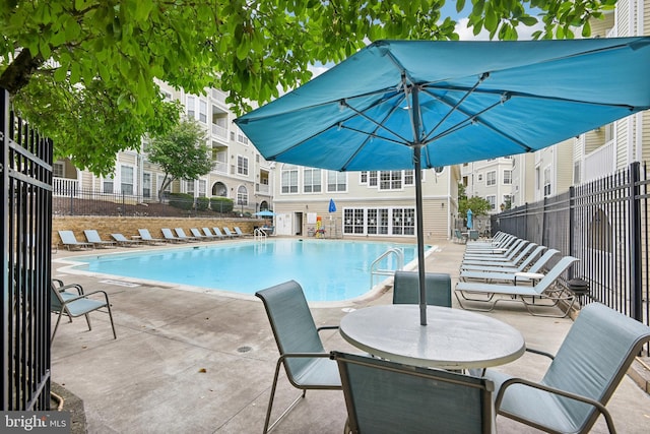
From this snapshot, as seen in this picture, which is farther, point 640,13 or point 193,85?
point 640,13

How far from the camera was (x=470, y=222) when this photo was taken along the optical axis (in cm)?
2753

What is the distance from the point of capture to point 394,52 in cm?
157

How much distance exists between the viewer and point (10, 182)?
160 centimetres

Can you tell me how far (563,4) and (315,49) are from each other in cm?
212

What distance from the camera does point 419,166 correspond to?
2488mm

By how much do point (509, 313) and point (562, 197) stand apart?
335 centimetres

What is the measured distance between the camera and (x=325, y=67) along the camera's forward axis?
4.25 m

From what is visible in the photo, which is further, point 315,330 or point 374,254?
point 374,254

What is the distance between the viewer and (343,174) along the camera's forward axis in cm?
2662

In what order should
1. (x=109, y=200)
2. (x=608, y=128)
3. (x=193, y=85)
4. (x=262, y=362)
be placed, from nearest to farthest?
(x=262, y=362) → (x=193, y=85) → (x=608, y=128) → (x=109, y=200)

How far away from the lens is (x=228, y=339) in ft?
13.2

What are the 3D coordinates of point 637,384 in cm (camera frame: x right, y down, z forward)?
(274, 147, 292)

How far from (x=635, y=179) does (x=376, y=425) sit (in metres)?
4.20

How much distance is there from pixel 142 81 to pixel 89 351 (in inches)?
124

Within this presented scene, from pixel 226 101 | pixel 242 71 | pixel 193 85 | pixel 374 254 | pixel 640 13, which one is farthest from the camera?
pixel 374 254

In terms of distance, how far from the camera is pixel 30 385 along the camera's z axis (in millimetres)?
2012

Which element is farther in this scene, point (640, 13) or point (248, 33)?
point (640, 13)

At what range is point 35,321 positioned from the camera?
2.05 metres

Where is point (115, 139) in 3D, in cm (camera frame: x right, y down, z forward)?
(-360, -132, 572)

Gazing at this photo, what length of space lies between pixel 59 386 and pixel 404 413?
287cm

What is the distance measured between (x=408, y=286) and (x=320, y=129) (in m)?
1.78

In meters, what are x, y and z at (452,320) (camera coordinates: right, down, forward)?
(0.92, 0.75, 2.41)
